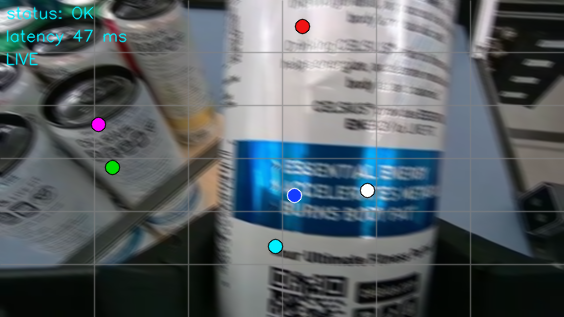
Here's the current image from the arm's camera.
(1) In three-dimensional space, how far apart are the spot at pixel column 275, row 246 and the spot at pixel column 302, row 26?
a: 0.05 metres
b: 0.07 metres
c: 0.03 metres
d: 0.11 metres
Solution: a
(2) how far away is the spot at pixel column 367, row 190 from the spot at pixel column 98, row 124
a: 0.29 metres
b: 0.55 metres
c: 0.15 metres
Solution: c
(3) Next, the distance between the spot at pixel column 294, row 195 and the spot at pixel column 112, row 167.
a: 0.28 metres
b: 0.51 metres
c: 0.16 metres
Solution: c
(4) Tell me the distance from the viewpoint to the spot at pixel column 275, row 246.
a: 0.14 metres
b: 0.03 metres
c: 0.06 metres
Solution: c
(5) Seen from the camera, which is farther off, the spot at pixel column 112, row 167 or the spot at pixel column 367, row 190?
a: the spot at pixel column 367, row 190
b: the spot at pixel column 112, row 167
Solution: b
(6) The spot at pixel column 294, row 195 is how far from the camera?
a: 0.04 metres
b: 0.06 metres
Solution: b
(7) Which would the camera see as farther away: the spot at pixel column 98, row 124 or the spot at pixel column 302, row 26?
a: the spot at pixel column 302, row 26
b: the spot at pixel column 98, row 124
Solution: b
